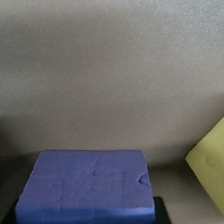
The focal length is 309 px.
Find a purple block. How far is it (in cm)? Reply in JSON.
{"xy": [85, 211], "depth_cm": 12.6}
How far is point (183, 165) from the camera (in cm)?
18.4
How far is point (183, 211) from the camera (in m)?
0.19
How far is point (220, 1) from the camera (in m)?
0.16
